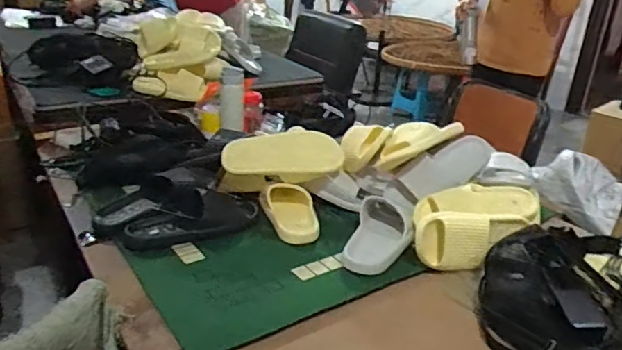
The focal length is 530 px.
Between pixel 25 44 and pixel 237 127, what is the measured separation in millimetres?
933

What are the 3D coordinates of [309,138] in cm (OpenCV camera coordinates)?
(-0.4, -7.7, 113.2)

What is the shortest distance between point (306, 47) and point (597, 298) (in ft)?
5.44

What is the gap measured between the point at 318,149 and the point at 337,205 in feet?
0.41

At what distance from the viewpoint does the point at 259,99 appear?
4.852 feet

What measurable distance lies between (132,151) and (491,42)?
145.8 centimetres

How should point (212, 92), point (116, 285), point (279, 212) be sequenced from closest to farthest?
point (116, 285), point (279, 212), point (212, 92)

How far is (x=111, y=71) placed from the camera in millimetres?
1511

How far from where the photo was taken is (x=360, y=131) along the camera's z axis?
1165 millimetres

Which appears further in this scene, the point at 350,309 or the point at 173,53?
the point at 173,53

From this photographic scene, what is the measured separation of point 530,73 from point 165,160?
1.42 metres

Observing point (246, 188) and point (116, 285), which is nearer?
point (116, 285)

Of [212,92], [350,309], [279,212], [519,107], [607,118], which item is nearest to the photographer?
[350,309]

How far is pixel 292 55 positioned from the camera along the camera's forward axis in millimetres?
2272

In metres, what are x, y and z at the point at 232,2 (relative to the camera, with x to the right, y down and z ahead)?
(-0.391, -0.863, 2.669)

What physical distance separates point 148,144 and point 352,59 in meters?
1.22

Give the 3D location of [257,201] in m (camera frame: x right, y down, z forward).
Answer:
(-0.113, 0.055, 1.120)

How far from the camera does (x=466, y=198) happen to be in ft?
3.31

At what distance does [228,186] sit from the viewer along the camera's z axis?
114.4 cm

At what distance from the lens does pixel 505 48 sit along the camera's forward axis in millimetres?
1999

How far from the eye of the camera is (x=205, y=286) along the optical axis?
85.0 cm

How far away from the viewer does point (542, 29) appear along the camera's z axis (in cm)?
189.8

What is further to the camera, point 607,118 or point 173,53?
point 607,118
